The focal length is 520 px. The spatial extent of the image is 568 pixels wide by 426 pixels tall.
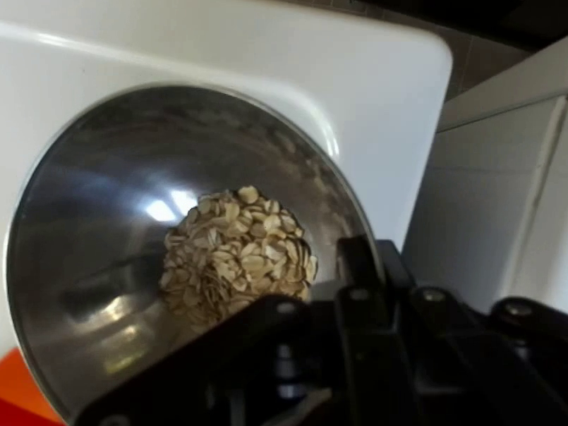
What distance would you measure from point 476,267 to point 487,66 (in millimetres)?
815

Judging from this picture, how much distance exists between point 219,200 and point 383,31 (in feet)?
0.345

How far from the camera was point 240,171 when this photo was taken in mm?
192

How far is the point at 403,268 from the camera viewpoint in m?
0.146

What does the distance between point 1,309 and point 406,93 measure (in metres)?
0.226

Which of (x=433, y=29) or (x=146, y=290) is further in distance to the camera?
(x=433, y=29)

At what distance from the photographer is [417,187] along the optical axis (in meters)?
0.237

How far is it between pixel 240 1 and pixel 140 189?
10.1 cm

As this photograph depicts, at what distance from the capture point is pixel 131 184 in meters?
0.189

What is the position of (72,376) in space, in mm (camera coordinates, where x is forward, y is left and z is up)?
(174, 72, -56)

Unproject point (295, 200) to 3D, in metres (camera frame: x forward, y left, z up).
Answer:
(0.193, -0.004, 0.005)

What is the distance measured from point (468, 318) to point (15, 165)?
22.6cm

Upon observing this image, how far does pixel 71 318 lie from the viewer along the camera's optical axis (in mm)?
182

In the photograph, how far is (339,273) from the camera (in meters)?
0.154

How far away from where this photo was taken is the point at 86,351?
0.181 metres

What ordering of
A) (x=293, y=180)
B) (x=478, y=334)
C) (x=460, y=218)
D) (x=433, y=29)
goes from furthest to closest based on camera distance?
(x=433, y=29)
(x=460, y=218)
(x=293, y=180)
(x=478, y=334)

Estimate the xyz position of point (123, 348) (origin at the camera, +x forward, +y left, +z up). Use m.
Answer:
(0.190, 0.059, -0.050)

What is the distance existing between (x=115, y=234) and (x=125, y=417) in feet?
0.383

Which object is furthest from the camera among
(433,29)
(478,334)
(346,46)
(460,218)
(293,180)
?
(433,29)

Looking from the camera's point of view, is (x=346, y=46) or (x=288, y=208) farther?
(x=346, y=46)

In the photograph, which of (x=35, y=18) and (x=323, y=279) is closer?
(x=323, y=279)

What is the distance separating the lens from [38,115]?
0.819 feet

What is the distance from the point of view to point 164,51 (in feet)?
0.785
